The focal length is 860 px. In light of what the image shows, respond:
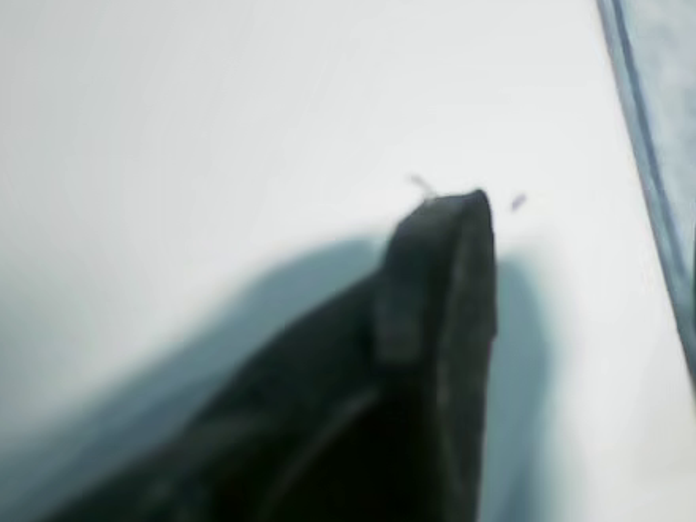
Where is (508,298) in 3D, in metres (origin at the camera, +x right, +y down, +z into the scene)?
(0.029, 0.007, 0.153)

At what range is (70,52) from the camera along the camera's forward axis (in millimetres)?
156

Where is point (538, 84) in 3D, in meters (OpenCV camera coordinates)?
(0.035, -0.033, 0.159)

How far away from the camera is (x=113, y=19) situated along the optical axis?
15.7 cm

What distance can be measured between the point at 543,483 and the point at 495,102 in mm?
70

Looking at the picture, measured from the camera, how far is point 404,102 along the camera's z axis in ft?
0.52

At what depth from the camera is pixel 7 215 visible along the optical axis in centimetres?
15.1

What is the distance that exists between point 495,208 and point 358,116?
0.03 m

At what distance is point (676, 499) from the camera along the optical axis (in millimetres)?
149

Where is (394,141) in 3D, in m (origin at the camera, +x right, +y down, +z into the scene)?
(0.009, -0.021, 0.156)

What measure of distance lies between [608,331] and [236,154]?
0.07 m

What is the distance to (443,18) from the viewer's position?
0.16 m

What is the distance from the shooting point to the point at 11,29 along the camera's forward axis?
156mm

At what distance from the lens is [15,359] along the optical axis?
5.82 inches

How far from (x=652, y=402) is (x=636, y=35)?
7.1cm

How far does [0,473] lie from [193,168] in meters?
0.05

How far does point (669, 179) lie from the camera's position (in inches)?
6.18
